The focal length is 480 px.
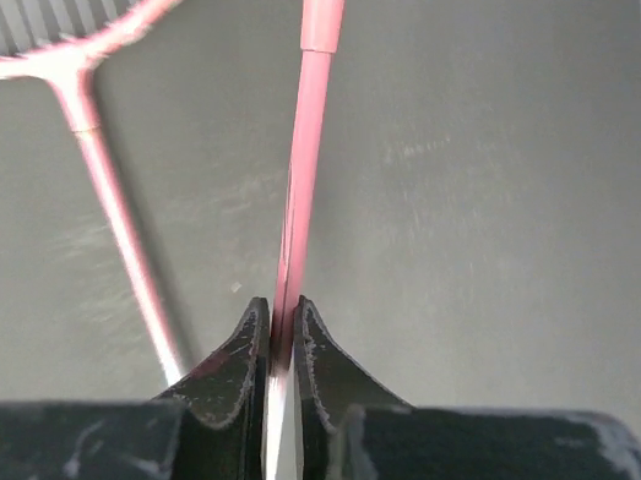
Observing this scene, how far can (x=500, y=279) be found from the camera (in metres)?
0.202

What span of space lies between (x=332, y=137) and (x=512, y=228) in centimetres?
8.0

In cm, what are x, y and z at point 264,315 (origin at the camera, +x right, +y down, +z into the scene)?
(-1.5, 2.0, 12.5)

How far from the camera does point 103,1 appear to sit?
0.564ft

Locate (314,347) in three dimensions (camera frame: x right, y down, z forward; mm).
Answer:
(-1, 23, 102)

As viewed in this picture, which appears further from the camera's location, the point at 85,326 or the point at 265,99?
the point at 85,326

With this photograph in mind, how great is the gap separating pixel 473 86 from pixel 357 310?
10.1 centimetres

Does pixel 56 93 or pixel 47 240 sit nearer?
pixel 56 93

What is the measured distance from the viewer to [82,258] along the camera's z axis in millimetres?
210

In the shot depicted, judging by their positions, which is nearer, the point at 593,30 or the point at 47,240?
the point at 593,30

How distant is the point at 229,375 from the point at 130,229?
0.136 m

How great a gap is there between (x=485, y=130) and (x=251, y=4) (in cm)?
9.7

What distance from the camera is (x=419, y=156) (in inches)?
7.33

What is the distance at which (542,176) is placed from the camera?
0.186 meters

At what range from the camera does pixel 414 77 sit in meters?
0.176

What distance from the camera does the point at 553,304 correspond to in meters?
0.204

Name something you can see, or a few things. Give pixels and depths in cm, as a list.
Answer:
- shaft (308,141): 11.7 cm

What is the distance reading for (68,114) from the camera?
7.39 inches
